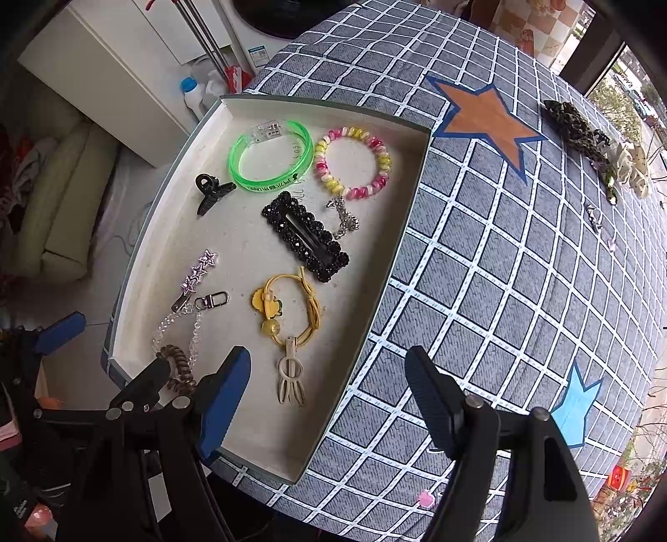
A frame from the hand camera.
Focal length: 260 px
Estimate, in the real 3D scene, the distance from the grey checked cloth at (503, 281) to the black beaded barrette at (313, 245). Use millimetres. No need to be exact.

150 mm.

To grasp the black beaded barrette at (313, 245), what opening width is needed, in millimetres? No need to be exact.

28 mm.

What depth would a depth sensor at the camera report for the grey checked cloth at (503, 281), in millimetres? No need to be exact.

166 mm.

